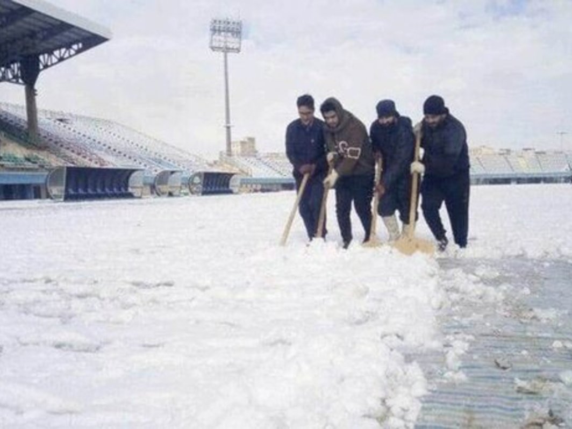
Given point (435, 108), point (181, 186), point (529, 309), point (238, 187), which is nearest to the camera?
point (529, 309)

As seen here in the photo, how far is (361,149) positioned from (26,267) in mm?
3361

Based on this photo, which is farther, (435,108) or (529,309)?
(435,108)

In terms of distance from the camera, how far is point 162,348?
249 cm

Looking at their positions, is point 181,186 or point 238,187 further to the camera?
point 238,187

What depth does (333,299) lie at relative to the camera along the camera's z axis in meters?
3.36

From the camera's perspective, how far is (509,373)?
2.14 meters

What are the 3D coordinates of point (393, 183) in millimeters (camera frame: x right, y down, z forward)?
(1098, -317, 5782)

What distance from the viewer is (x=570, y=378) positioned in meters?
2.03

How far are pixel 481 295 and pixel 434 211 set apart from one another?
7.71 feet

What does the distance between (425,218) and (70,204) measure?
15.6 meters

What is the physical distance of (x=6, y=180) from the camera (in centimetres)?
2404

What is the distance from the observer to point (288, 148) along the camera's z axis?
6.29 m

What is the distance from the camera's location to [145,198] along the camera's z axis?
24914 millimetres

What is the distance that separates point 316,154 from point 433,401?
14.7 ft

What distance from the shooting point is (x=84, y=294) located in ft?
12.3

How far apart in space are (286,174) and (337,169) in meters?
47.9

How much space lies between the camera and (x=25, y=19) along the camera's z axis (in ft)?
91.9

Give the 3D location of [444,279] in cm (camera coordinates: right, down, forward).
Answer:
(111, 45, 394)

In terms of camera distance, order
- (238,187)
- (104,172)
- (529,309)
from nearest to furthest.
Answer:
(529,309), (104,172), (238,187)

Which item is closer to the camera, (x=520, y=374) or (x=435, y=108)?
(x=520, y=374)

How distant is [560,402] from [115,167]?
23.0 metres

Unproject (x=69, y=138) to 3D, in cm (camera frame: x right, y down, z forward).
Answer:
(-1464, -515, 3796)
